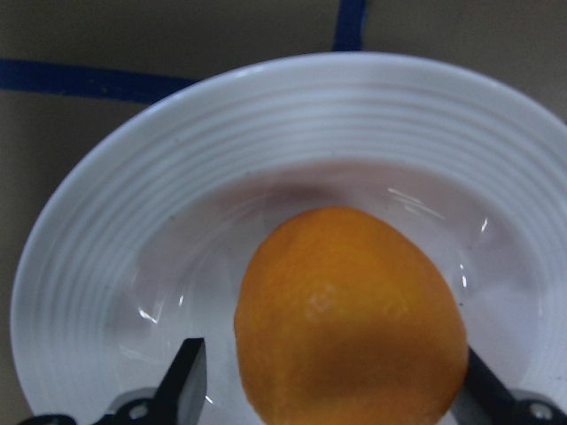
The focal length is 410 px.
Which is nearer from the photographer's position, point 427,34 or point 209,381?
point 427,34

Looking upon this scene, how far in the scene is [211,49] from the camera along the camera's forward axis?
0.14m

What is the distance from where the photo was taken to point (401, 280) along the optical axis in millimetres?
109

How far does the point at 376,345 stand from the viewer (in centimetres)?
10.5

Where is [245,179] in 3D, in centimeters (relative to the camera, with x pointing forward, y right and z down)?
(12.8, -1.2, -1.1)

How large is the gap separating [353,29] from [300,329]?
0.10 m

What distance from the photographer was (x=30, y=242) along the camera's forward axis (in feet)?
0.40

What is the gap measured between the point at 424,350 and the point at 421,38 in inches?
3.95

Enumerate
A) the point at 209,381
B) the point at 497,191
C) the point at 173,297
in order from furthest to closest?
the point at 209,381
the point at 173,297
the point at 497,191

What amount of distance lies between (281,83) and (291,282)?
2.12 inches

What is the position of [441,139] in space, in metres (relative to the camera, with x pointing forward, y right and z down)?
(0.122, 0.046, -0.022)

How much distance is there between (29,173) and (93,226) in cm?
4.7

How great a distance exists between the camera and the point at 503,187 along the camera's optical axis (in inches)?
5.15

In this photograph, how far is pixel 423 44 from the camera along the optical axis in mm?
139

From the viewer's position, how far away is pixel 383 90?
113mm

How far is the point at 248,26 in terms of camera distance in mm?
134

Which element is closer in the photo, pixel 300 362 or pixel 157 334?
pixel 300 362

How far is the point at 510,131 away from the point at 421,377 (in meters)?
0.07

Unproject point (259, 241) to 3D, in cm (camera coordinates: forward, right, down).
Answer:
(15.4, -1.0, 1.0)

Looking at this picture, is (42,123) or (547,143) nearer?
(547,143)

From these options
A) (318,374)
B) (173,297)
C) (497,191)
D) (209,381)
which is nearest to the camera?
(318,374)

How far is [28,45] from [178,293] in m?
0.10

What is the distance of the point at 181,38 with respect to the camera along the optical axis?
134 mm
